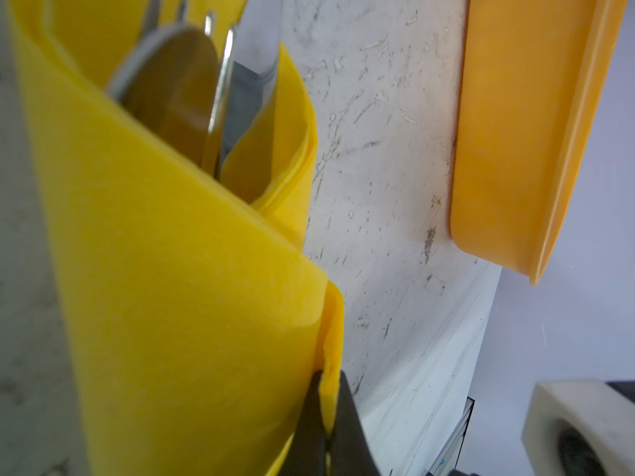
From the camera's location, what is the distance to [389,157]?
0.138 metres

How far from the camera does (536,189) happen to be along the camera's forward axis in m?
0.152

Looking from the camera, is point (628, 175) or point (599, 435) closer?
point (599, 435)

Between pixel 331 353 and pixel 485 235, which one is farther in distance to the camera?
pixel 485 235

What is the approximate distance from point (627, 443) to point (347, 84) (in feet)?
0.421

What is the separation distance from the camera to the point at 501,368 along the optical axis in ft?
1.699

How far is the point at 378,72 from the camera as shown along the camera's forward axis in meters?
0.117

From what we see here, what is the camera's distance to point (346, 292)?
13.9 cm

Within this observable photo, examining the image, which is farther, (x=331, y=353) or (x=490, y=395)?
(x=490, y=395)

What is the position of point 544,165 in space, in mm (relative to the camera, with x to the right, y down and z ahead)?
(129, -39, 145)

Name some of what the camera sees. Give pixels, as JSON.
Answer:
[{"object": "utensils", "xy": [187, 94]}]

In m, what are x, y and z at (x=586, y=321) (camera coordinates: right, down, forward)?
(0.455, 0.132, 0.430)

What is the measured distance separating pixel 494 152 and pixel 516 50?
0.052 m

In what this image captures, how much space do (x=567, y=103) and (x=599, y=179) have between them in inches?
17.40

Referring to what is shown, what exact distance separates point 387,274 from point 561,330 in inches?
19.71

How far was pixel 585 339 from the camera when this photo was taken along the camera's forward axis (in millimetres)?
433

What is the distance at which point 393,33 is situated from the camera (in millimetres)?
118

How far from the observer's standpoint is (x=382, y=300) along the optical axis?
0.554 ft
